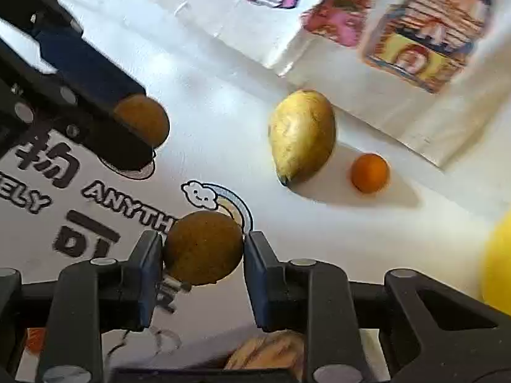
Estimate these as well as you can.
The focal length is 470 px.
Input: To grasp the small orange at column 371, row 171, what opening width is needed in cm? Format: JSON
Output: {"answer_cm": 3.2}
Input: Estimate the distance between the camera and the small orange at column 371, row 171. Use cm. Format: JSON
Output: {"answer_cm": 35.7}
